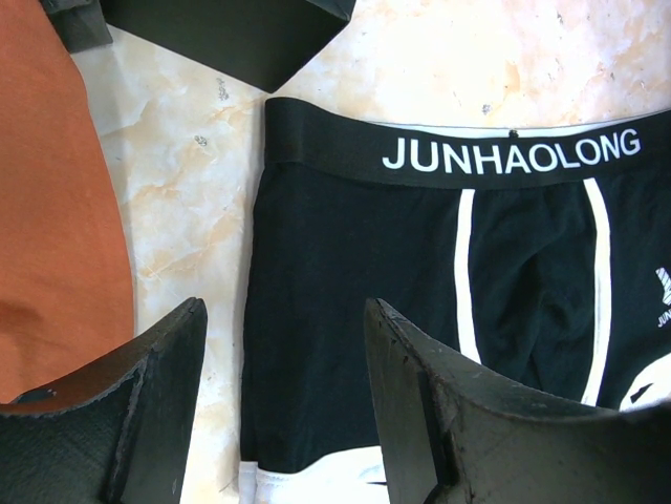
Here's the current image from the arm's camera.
How far is it from the fingertips to the rigid black divided box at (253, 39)? Reply in plain English. Something like 10.2 cm.
